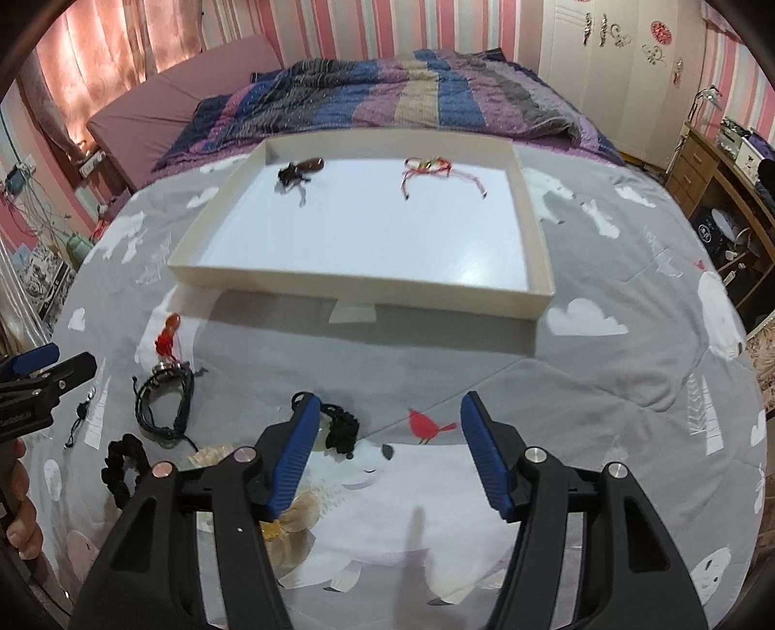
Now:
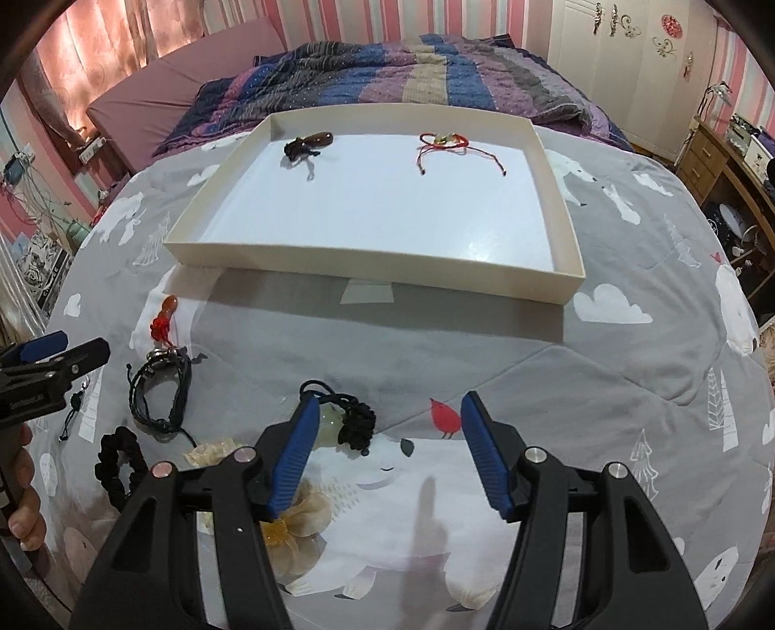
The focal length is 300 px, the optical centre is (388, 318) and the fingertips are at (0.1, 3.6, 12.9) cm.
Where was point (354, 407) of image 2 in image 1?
[340, 416]
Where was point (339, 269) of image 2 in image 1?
[328, 292]
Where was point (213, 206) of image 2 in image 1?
[212, 228]
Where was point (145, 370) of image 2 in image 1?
[151, 382]
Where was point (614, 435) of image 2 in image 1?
[589, 441]
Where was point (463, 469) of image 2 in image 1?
[440, 472]
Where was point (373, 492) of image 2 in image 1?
[357, 491]
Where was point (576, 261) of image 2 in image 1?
[546, 280]
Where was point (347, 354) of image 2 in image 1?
[334, 368]
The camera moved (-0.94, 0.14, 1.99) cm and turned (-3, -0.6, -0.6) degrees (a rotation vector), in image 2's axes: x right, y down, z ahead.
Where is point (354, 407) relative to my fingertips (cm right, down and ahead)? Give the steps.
Same point in image 1: (340, 416)
Lens distortion: too large to triangulate
Estimated depth ≈ 15.6 cm
Right of the camera ≈ -1.8 cm
Down from the camera ≈ 4.8 cm
Offset = (right, down, depth) - fingertips = (-1.8, 4.8, 15.6) - (0.1, 3.6, 12.9) = (-1.9, 1.2, 2.7) cm
Between the fingers? no
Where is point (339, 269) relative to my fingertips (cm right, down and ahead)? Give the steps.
Same point in image 1: (328, 292)
Lens distortion: small
With the camera's turn undone = (328, 292) rotated by (3, 0.6, 0.6) degrees = (331, 276)
Parallax in x = 331 - 339 = -8 px, too small to triangulate
Estimated depth ≈ 19.8 cm
Right of the camera = (x - centre x) × depth / focal length = (339 - 388) × 19.8 / 300 = -3.2 cm
Down from the camera = (y - centre y) × depth / focal length = (269 - 318) × 19.8 / 300 = -3.2 cm
Offset = (right, down, depth) - fingertips = (-3.2, -3.2, 19.8) - (0.1, 3.6, 12.9) = (-3.3, -6.8, 6.9) cm
Between the fingers? no
